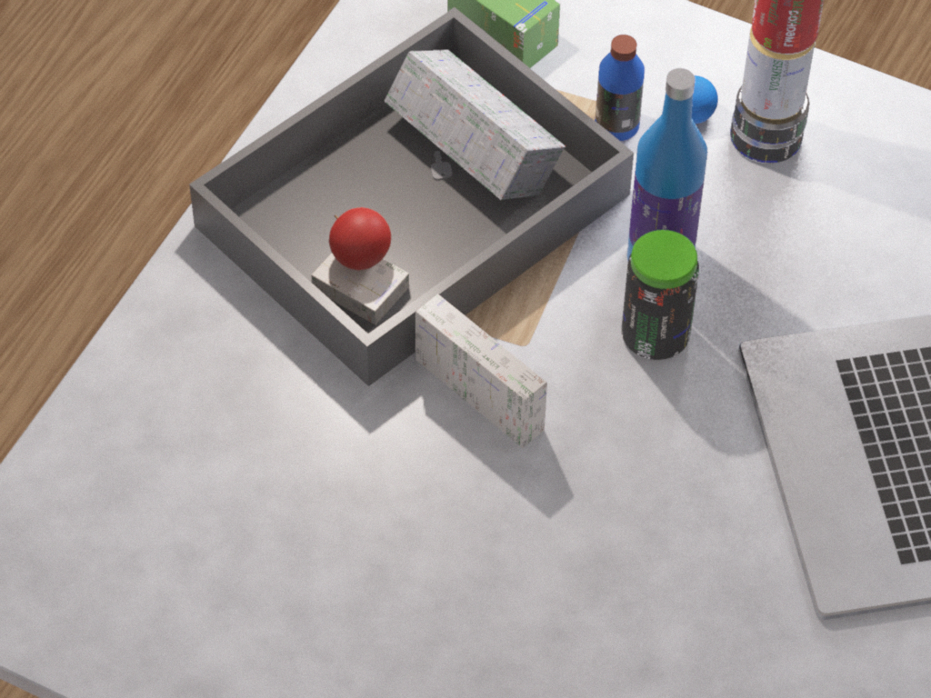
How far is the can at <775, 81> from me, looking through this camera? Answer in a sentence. The distance between the camera and the can at <775, 81> comes out to 9.6 feet.
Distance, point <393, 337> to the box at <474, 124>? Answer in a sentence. Point <393, 337> and the box at <474, 124> are 1.0 feet apart.
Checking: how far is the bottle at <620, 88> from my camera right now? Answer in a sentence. In camera coordinates, the bottle at <620, 88> has a depth of 9.8 feet.
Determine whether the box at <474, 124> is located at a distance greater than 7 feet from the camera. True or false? true
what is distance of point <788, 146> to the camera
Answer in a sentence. The range from the camera to point <788, 146> is 9.9 feet.
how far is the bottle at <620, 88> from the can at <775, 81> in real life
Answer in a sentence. The Euclidean distance from the can at <775, 81> to the bottle at <620, 88> measures 0.6 feet.
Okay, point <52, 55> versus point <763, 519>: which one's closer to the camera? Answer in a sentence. Measured from the camera, the closer of point <52, 55> and point <763, 519> is point <763, 519>.
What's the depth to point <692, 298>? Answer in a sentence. The distance between the camera and point <692, 298> comes out to 9.2 feet.
